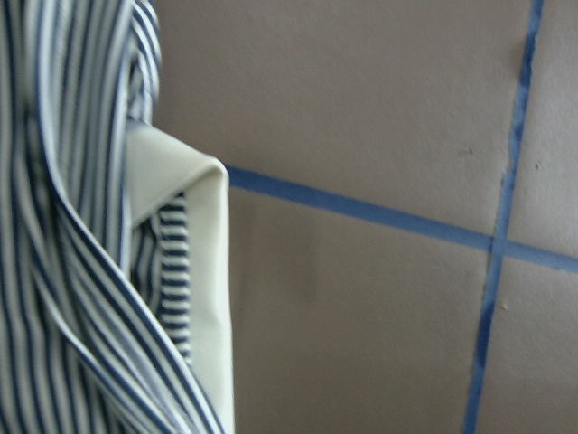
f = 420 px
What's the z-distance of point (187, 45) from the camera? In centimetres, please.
Approximately 20.2 cm.
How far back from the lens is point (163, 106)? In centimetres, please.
Approximately 19.8 cm.
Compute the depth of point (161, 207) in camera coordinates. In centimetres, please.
Approximately 18.3 cm.
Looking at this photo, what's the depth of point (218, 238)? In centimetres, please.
Approximately 19.1 cm.
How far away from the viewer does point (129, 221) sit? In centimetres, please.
Approximately 17.5 cm.
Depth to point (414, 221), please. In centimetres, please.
Approximately 24.6 cm.
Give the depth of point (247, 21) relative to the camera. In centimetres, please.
Approximately 21.2 cm.
